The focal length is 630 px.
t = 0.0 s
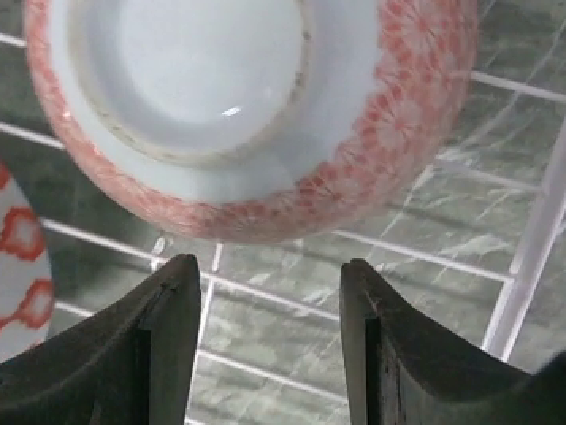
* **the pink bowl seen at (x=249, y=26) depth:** 115 mm
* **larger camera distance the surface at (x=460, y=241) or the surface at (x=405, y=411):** the surface at (x=460, y=241)
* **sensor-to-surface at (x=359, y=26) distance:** 116 mm
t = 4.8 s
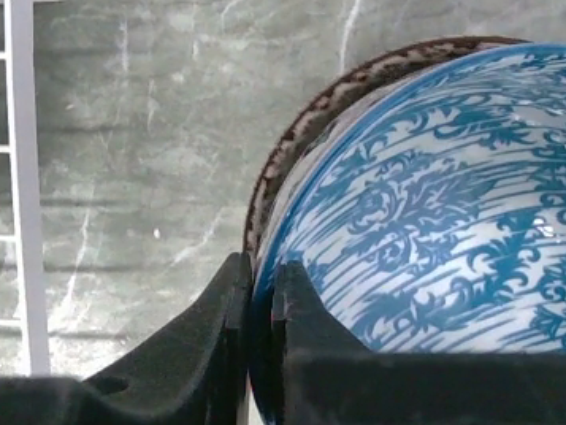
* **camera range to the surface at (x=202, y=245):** 231 mm
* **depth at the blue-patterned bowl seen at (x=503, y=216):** 178 mm
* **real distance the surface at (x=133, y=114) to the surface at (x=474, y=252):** 124 mm
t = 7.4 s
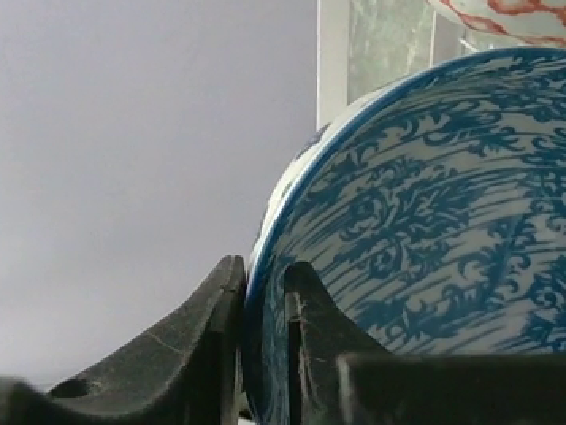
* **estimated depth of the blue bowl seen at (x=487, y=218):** 183 mm
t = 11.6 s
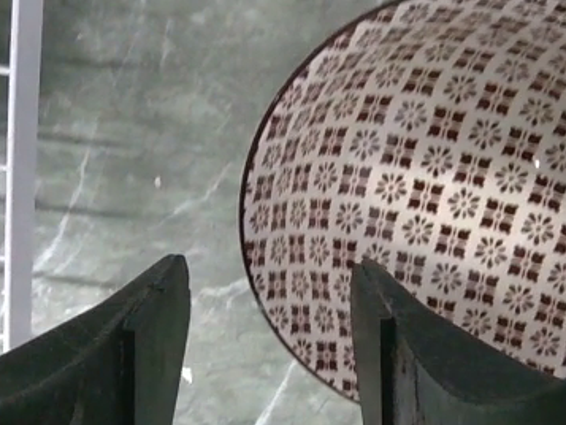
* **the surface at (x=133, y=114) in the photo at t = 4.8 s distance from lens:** 220 mm
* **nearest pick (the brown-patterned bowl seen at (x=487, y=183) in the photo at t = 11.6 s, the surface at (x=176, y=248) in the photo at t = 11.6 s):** the brown-patterned bowl seen at (x=487, y=183) in the photo at t = 11.6 s
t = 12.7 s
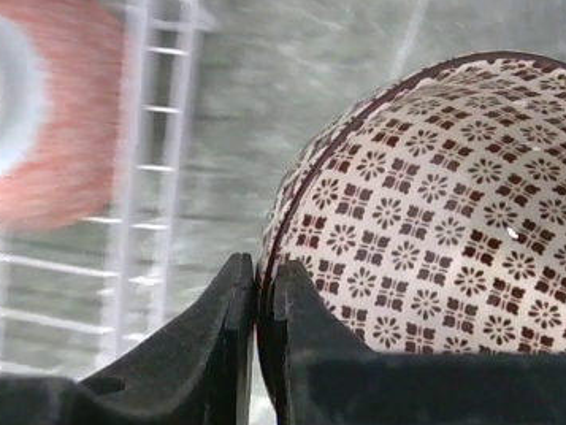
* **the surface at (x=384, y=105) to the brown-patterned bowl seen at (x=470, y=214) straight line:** 62 mm
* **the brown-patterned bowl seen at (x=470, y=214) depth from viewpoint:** 191 mm
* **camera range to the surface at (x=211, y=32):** 321 mm
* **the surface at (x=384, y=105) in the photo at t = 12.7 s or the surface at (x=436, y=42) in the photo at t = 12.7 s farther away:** the surface at (x=436, y=42) in the photo at t = 12.7 s
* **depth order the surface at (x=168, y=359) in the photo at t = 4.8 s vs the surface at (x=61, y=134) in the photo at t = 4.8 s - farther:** the surface at (x=61, y=134) in the photo at t = 4.8 s
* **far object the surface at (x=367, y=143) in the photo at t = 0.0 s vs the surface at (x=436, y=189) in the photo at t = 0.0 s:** the surface at (x=436, y=189) in the photo at t = 0.0 s
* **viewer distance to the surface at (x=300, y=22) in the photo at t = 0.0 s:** 114 mm
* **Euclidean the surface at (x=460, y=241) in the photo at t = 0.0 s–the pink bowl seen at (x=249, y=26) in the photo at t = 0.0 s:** 135 mm
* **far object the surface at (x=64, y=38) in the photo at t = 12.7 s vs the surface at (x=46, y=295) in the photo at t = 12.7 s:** the surface at (x=46, y=295) in the photo at t = 12.7 s
